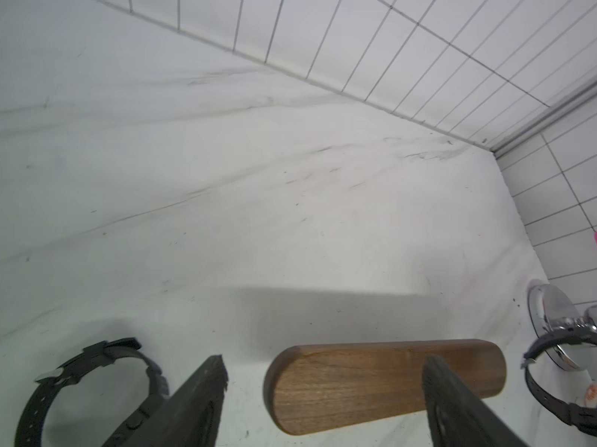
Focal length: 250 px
- Quick one: depth of the spot seen at (385, 383)? No need to be exact. Don't use digits.
- Nineteen centimetres.
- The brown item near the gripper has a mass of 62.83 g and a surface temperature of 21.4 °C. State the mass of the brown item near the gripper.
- 62.83 g
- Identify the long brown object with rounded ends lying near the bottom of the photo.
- It is a block of wood with rounded ends.
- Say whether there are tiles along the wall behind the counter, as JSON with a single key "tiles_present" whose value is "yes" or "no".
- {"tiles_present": "yes"}
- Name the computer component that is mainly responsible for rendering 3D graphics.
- The graphics card (GPU)
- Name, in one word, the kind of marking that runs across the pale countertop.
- Veins
